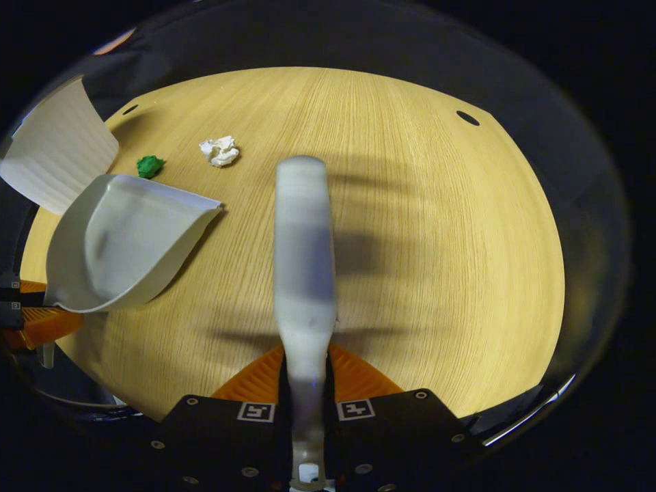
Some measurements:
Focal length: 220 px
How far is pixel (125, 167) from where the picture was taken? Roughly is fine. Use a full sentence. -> Pixel (125, 167) appears at a camera distance of 7 inches.
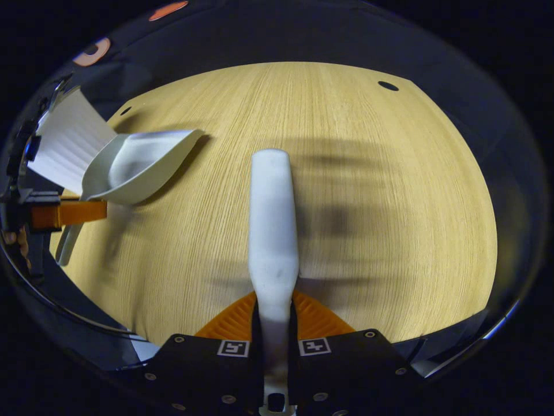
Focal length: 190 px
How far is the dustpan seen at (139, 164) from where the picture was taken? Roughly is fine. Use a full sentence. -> The dustpan seen at (139, 164) appears at a camera distance of 8 inches.
